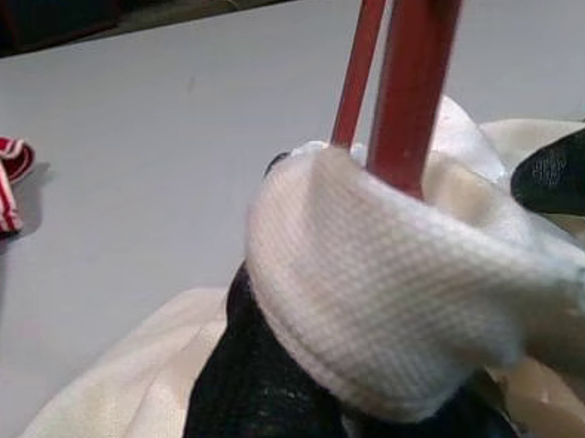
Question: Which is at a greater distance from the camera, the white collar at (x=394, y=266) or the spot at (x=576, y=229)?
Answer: the spot at (x=576, y=229)

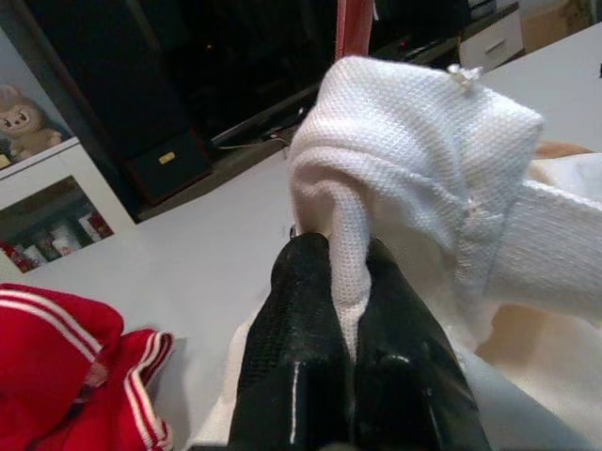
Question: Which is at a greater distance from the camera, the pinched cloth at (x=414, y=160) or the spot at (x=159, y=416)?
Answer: the spot at (x=159, y=416)

